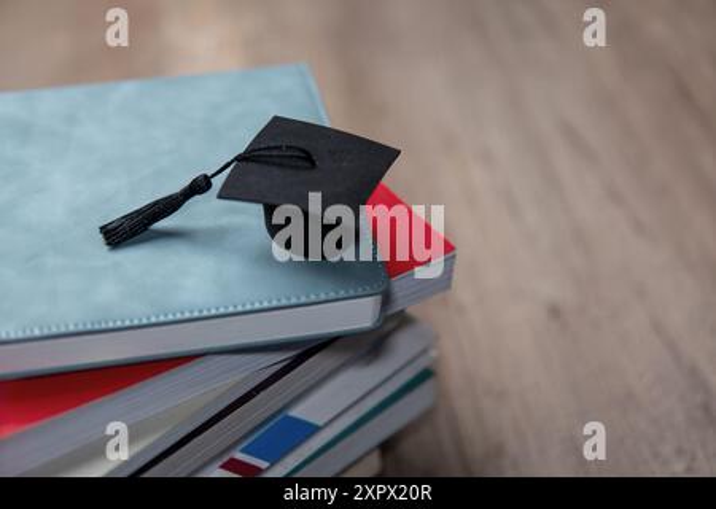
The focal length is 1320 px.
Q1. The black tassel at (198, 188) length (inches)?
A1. 3.3

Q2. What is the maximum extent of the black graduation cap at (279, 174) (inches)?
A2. 4.5

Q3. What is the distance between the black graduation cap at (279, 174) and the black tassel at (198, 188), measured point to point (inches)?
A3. 1.4

